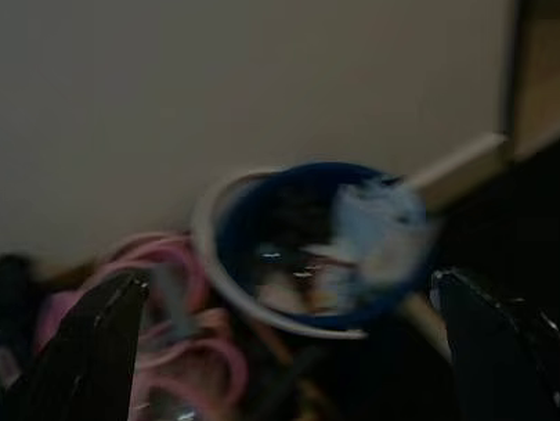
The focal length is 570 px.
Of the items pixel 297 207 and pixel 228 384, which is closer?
pixel 228 384

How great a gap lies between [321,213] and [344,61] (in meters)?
0.221

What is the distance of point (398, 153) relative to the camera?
975mm

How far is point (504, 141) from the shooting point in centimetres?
107.7

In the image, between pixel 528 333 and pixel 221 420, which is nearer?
pixel 528 333

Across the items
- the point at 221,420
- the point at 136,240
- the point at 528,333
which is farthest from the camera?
the point at 136,240

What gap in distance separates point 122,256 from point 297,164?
1.009 ft

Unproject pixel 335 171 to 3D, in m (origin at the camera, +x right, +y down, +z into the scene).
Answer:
(0.081, -0.058, 0.843)

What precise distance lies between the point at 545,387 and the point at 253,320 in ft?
2.001

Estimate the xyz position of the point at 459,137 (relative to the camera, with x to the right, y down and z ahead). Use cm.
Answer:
(32.2, -13.0, 103.0)

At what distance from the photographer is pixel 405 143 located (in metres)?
0.969

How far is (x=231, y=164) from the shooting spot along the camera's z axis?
816mm

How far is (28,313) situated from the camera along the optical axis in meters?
0.700

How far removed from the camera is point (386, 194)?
802 mm

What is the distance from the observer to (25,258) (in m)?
0.724

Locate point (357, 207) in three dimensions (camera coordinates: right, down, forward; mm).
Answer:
(108, -5, 797)

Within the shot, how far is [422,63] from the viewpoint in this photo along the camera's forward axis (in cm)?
88.6

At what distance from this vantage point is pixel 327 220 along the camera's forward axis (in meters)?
0.832

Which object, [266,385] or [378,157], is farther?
[378,157]

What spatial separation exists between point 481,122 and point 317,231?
0.424 m

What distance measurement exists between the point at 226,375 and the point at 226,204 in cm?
27.0

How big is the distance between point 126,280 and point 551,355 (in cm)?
7.0

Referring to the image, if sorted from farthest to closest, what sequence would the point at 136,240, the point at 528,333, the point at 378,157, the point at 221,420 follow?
the point at 378,157 → the point at 136,240 → the point at 221,420 → the point at 528,333
